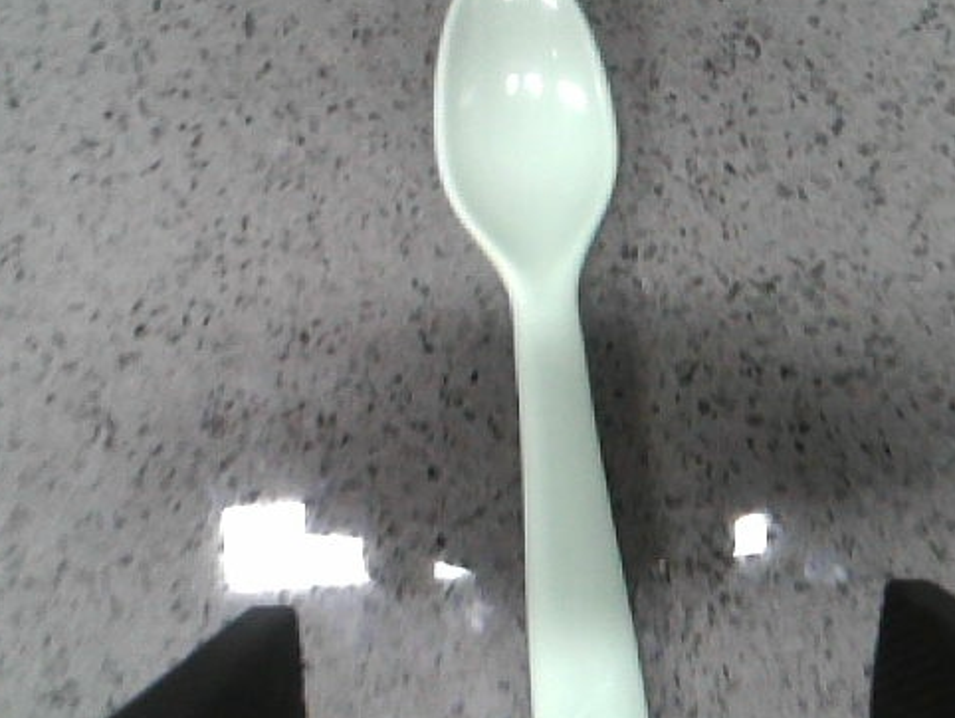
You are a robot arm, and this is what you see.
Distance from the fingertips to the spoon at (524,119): 4 inches.
